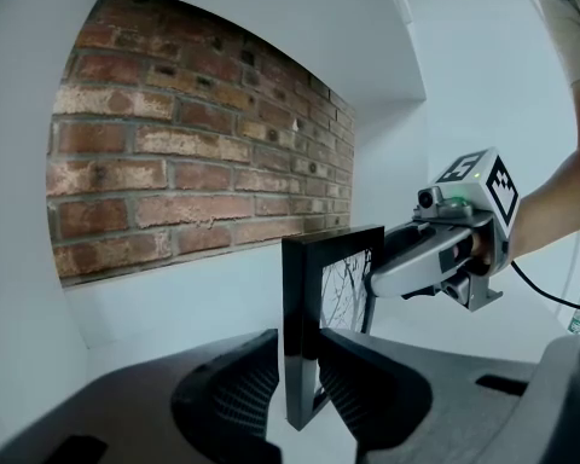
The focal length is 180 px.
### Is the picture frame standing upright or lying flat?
Standing upright

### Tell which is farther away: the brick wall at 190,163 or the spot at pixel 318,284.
The brick wall at 190,163, I'd say.

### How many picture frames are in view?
There is one picture frame.

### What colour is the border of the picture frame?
Black

